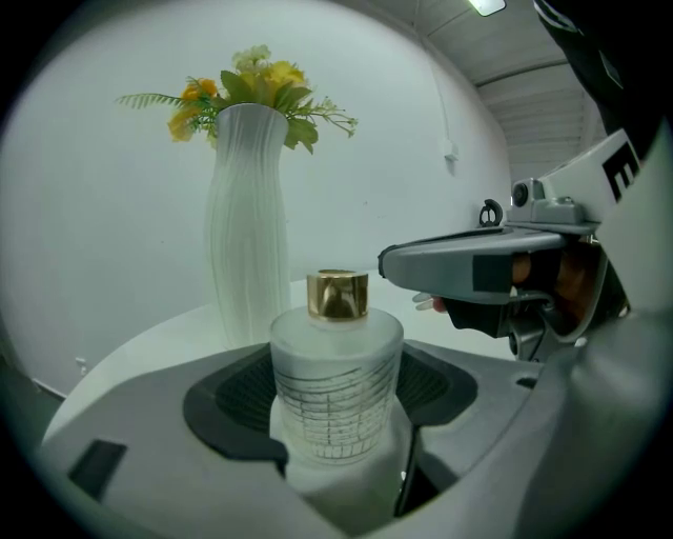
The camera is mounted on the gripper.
Estimate depth: pixel (x=442, y=162).
A) 22.3 inches B) 44.5 inches
A) 22.3 inches
What is the direct line distance between pixel (x=434, y=151) and pixel (x=357, y=205)?
A) 29.5 inches B) 43.8 inches C) 65.0 inches D) 19.9 inches
D) 19.9 inches
distance from camera to pixel (x=357, y=205)?
A) 17.6 inches B) 36.6 inches
A) 17.6 inches
What's the camera depth reading for pixel (x=471, y=191)?
A) 50.9 inches B) 28.3 inches
B) 28.3 inches
Need the camera-distance difference: pixel (x=434, y=151) minus pixel (x=342, y=146).
A) 3.5 inches B) 13.9 inches C) 8.7 inches D) 5.5 inches
D) 5.5 inches
Which object has the greater depth, pixel (x=392, y=164) or pixel (x=460, y=207)?
A) pixel (x=392, y=164) B) pixel (x=460, y=207)
B) pixel (x=460, y=207)
how far apart pixel (x=460, y=207) and pixel (x=442, y=162)
A) 22.1 inches B) 4.6 inches C) 10.1 inches D) 2.1 inches
C) 10.1 inches
